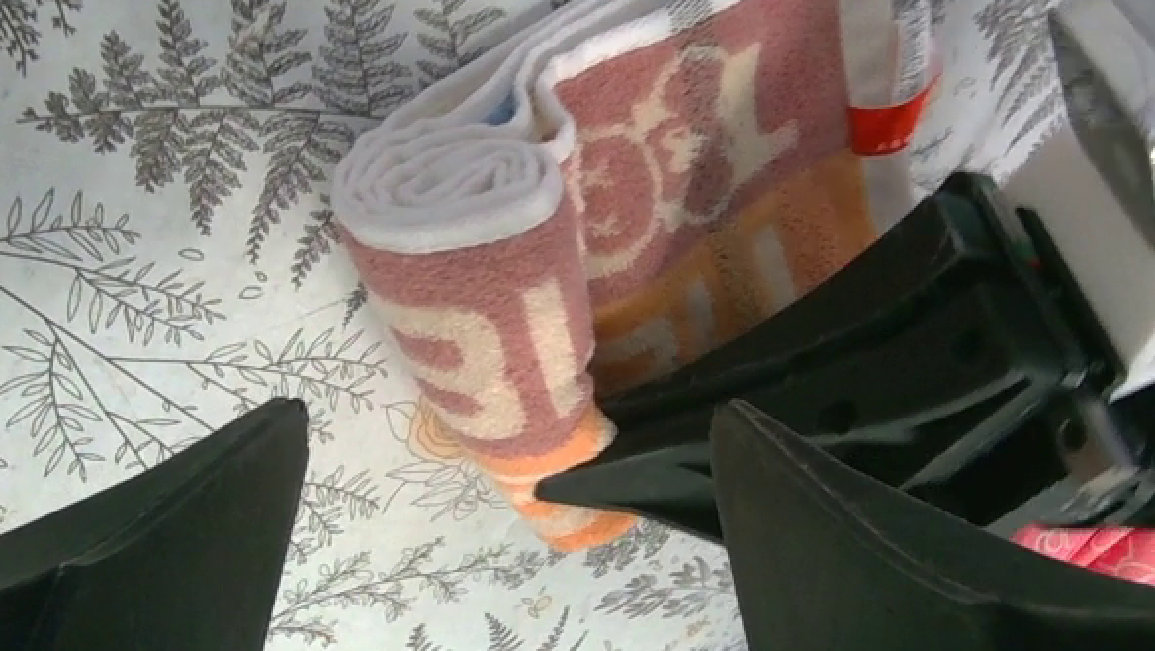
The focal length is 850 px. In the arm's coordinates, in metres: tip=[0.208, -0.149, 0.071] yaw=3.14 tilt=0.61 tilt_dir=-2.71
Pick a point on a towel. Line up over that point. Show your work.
Towel: pixel (625, 185)
Spot straight below the gripper: (422, 323)
Offset right in the picture ≈ 0.065 m
Offset up in the picture ≈ 0.005 m
Picture right, in the arm's axes = (cos(yaw), sin(yaw)) = (cos(3.14), sin(3.14)) = (-1.000, 0.002)
Picture up, in the arm's axes = (-sin(yaw), cos(yaw)) = (-0.002, -1.000)
Move = offset right * picture right + offset up * picture up = 0.065 * (-1.000, 0.002) + 0.005 * (-0.002, -1.000) = (-0.065, -0.005) m
New position = tip + move = (0.208, -0.149) + (-0.065, -0.005) = (0.143, -0.154) m
Length of the move = sqrt((-0.065)^2 + (-0.005)^2) = 0.065 m
Lined up before moving (within 0.02 m)? 0.065 >= 0.02, so no
